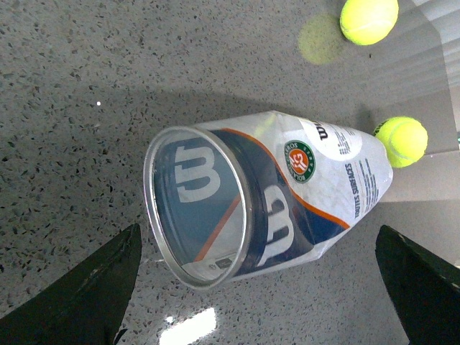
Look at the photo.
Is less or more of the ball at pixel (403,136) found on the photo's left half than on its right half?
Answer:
Less
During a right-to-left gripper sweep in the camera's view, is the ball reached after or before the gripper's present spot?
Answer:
Before
